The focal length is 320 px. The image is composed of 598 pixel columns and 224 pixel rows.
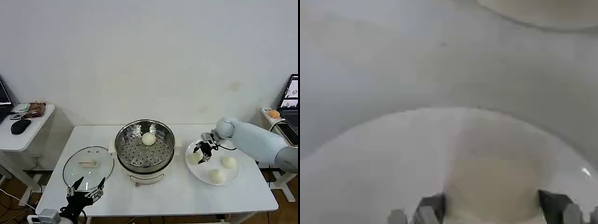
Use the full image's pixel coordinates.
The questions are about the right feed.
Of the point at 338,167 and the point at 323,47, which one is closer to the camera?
the point at 338,167

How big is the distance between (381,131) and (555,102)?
146 mm

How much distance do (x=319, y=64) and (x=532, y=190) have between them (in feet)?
0.626

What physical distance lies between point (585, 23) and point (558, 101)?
7.4 centimetres

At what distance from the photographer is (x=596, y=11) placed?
0.870 feet

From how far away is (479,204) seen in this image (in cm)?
19.0

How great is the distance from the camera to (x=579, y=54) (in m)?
0.277

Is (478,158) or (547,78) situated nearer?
(478,158)

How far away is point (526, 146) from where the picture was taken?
0.233 metres

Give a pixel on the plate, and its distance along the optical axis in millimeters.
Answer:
(363, 143), 227 millimeters

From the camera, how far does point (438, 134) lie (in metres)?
0.233

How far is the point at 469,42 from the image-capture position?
0.273 meters

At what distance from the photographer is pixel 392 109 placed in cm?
25.8

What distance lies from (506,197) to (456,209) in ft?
0.104

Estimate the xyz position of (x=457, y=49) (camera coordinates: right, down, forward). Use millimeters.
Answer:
(8, -53, 271)

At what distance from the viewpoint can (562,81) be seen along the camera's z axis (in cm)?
27.1

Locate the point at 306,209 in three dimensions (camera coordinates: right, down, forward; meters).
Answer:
(-0.097, 0.067, 0.222)
